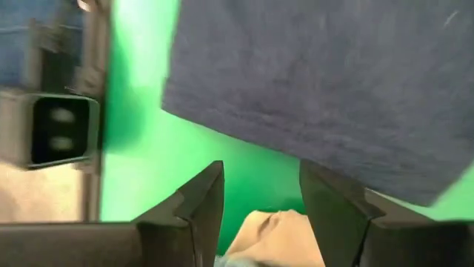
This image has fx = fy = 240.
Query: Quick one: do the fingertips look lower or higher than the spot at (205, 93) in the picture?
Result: lower
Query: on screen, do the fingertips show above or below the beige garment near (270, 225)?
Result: above
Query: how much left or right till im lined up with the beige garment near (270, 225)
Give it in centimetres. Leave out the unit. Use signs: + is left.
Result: -0.9
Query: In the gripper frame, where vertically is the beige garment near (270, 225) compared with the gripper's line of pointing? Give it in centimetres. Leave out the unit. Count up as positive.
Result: -4.3
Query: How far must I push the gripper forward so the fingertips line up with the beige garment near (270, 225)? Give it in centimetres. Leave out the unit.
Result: 1.6
